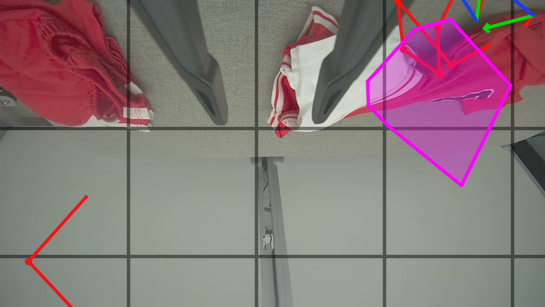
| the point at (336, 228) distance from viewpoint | 63.6 centimetres. |
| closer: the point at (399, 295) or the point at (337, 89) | The point at (337, 89). |
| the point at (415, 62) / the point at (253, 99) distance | 19.1 centimetres. |
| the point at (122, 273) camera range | 52.7 centimetres. |
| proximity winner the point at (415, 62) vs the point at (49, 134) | The point at (415, 62). |
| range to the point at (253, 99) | 28.6 centimetres. |
